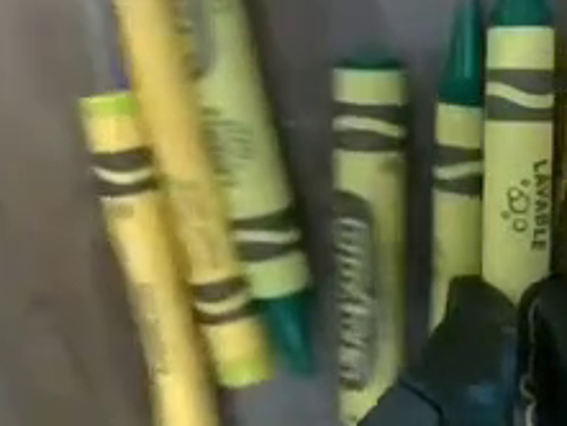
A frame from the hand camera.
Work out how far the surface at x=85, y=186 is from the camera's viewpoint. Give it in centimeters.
13.5 centimeters.
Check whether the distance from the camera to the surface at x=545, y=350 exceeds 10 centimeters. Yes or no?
No.
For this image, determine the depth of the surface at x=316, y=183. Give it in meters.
0.122 meters.
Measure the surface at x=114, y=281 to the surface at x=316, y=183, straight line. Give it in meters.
0.038 meters.
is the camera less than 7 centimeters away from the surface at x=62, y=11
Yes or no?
No.
